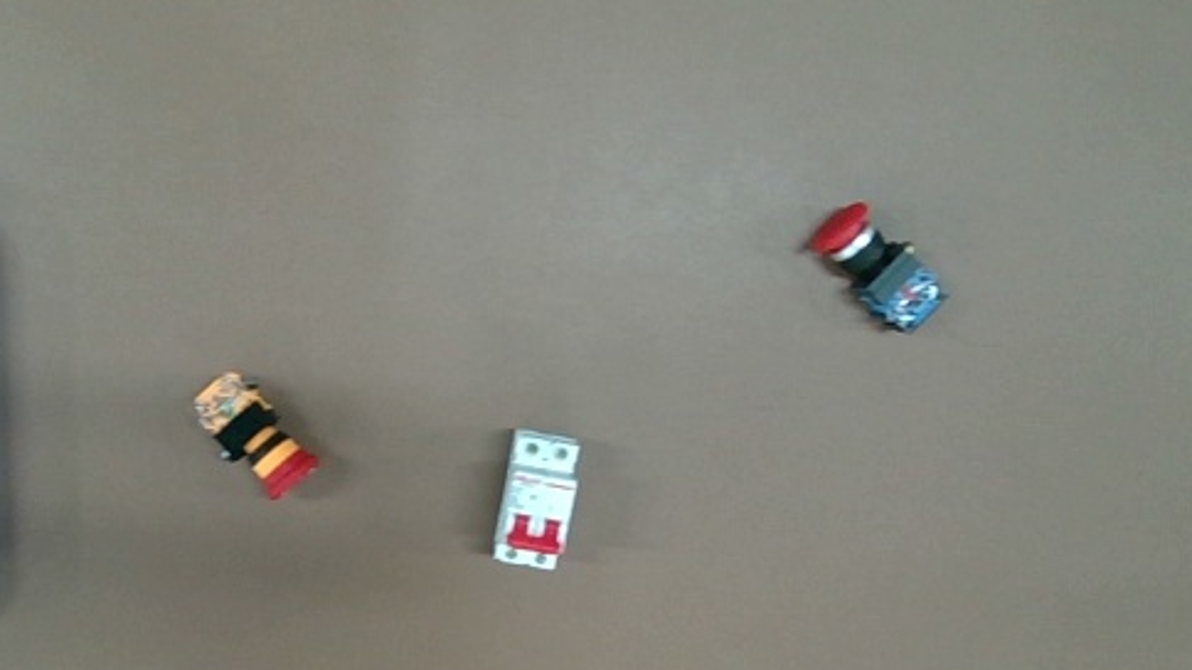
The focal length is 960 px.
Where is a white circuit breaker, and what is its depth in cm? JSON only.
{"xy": [543, 466], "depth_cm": 55.3}
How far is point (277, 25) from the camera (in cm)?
54.8
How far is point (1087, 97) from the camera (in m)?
0.56
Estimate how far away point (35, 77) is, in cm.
55.0
